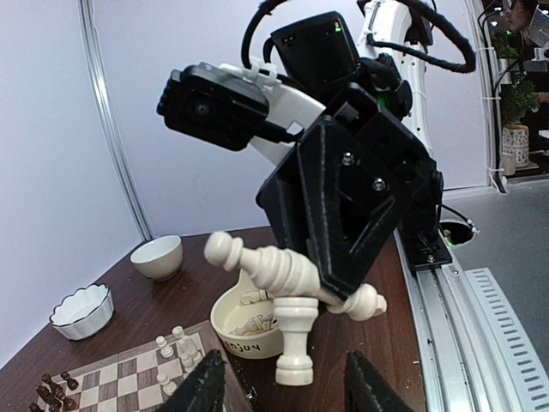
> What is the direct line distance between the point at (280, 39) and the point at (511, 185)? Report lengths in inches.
26.6 in
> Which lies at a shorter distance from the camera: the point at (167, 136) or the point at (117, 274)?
The point at (117, 274)
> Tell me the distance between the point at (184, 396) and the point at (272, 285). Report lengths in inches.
1.8 in
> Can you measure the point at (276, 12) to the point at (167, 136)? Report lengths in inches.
17.3 in
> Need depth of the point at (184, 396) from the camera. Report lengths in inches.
2.5 in
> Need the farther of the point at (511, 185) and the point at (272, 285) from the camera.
The point at (511, 185)
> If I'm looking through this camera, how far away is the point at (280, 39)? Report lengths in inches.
7.5 in
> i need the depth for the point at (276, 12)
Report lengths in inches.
21.9 in
